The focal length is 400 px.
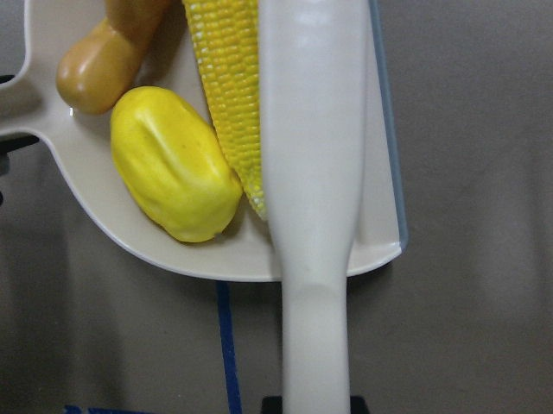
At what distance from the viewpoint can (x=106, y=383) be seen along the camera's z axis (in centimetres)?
31.8

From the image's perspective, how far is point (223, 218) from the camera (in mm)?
224

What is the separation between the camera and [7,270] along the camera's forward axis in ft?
1.090

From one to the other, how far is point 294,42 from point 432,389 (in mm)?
226

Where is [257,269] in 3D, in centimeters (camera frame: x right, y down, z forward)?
(-1.1, 3.7, 22.9)

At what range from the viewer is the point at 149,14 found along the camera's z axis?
0.723ft

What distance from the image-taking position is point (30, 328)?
1.094ft

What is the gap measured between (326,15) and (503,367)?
226 mm

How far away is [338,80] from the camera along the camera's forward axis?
0.130m

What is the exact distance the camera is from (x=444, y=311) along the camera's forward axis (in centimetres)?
24.2

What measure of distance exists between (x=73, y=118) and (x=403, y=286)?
0.226m

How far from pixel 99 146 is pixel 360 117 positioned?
17.7cm

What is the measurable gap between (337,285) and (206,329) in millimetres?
183

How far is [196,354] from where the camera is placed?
0.960ft

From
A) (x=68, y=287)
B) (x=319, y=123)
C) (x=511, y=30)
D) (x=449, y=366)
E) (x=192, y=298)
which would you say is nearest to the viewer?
(x=319, y=123)

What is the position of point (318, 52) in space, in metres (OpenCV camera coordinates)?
(0.013, -0.050, 0.129)

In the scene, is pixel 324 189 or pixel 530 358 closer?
pixel 324 189

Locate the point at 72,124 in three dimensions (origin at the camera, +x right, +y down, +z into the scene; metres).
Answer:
(-0.124, -0.049, 0.240)

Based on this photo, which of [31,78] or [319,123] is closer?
[319,123]

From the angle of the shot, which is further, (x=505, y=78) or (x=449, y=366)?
(x=449, y=366)

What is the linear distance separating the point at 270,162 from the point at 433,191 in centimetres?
13.9

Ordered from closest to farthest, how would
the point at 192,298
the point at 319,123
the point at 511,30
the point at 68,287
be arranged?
the point at 319,123 → the point at 511,30 → the point at 192,298 → the point at 68,287

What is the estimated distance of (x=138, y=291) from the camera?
0.299 meters
